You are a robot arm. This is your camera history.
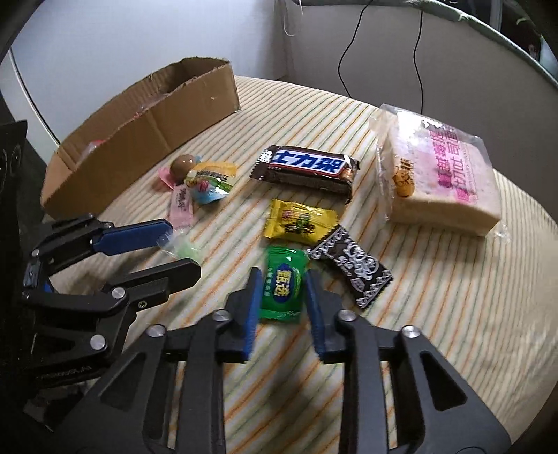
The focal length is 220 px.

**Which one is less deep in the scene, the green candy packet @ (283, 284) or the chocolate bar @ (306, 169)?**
the green candy packet

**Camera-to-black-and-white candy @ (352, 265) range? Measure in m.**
0.115 meters

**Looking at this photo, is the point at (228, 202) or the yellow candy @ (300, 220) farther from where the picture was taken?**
the point at (228, 202)

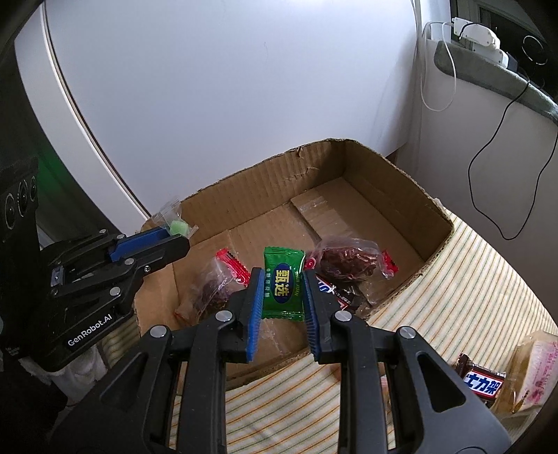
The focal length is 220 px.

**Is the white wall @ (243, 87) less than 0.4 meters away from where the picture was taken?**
yep

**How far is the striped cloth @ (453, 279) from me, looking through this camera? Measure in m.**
0.160 meters

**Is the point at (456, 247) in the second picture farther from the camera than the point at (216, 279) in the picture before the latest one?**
yep

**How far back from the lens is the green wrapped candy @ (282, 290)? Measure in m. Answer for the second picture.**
0.112 meters

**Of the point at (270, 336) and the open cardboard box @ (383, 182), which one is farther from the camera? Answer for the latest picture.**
the open cardboard box @ (383, 182)

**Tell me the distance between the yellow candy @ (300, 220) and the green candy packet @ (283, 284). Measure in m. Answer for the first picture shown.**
0.041 meters

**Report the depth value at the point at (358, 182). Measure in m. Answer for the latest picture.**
0.245 meters

